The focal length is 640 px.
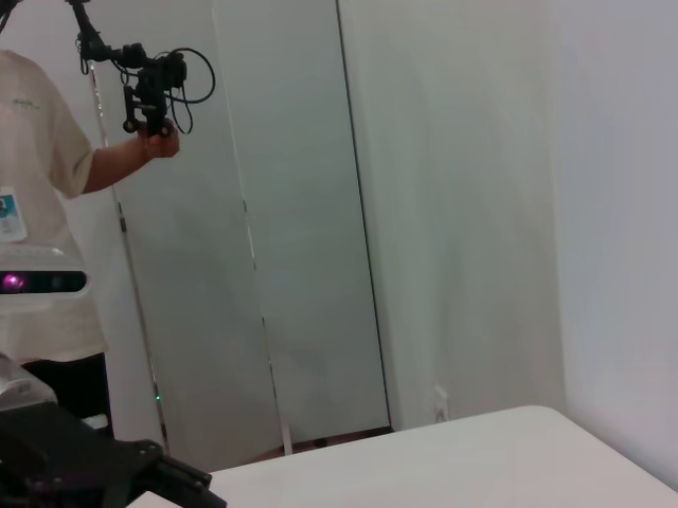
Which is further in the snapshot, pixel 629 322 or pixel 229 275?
pixel 229 275

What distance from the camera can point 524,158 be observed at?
93.8 cm

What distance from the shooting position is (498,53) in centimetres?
96.7

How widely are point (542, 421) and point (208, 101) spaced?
1455 millimetres

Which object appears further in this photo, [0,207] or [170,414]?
[170,414]

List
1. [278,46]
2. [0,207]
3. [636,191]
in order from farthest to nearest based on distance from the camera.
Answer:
[278,46]
[0,207]
[636,191]

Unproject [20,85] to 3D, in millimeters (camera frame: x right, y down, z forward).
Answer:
(-587, -308, 1169)

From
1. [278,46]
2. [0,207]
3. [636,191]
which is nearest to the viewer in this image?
[636,191]

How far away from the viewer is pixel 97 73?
6.182 feet

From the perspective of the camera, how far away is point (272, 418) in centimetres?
210.5

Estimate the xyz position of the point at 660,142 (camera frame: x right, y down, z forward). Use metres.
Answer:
(0.262, -0.094, 0.539)

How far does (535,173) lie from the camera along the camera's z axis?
913mm

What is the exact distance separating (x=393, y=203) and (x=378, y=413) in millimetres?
808

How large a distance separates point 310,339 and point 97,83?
3.271 ft

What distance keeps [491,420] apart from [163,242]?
4.760ft

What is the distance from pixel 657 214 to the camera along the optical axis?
1.826 ft

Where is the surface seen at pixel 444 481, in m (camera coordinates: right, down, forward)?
(0.098, 0.224, 0.642)

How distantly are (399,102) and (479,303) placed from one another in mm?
516

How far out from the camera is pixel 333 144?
1.897 m

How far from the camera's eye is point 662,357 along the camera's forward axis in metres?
0.582

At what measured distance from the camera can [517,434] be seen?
721 millimetres

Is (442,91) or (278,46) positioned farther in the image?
(278,46)

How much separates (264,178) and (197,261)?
1.118 feet
